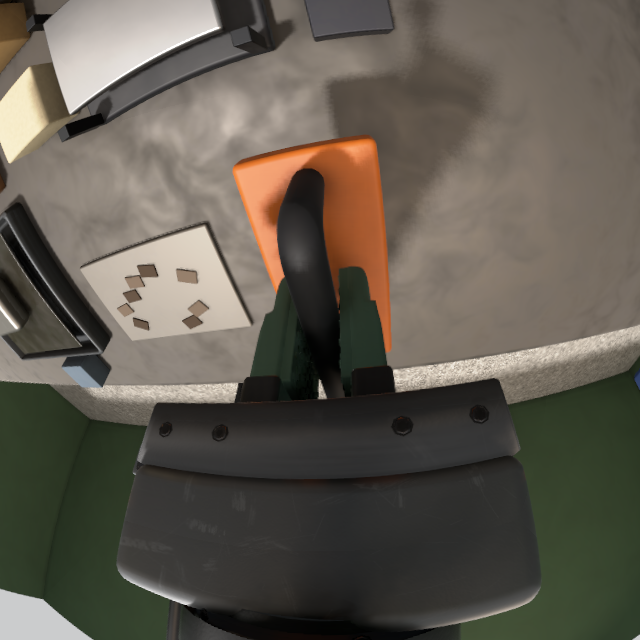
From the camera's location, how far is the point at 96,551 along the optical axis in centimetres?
153.4

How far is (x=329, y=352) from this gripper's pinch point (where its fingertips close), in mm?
33

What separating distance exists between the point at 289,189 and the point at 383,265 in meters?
0.064

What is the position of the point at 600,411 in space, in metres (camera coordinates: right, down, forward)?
(2.435, 0.794, 1.640)

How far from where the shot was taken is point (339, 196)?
0.115 meters

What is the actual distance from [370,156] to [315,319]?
68 millimetres

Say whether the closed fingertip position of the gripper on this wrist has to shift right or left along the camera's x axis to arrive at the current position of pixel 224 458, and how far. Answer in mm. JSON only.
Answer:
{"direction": "left", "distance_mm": 26}

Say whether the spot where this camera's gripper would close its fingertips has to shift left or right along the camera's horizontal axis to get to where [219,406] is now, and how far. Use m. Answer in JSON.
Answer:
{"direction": "left", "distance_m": 0.030}

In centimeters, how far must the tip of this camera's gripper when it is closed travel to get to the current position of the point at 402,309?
24.3

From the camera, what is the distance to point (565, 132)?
0.580ft

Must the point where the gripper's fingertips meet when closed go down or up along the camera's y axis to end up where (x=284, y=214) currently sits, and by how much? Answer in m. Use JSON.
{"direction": "up", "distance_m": 0.023}

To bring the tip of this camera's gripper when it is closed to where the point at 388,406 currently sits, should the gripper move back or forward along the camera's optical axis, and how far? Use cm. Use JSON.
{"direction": "back", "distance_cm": 6.8}

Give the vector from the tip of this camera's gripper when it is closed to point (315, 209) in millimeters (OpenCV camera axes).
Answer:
(-5, -25, -50)

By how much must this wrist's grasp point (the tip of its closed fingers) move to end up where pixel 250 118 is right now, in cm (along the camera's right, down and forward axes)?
(-6.3, -16.4, 7.3)

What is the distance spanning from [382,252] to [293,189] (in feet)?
0.194

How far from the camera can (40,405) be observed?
2.011 meters

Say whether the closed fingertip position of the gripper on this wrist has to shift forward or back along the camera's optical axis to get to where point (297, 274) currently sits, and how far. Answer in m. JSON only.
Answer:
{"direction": "back", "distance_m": 0.050}

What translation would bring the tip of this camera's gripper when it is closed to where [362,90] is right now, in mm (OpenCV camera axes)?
(30, -178, 55)

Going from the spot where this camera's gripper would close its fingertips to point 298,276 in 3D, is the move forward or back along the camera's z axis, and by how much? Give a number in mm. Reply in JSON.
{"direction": "back", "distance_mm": 49}

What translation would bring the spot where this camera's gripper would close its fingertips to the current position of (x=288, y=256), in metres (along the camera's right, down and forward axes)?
(-0.013, -0.010, -0.052)
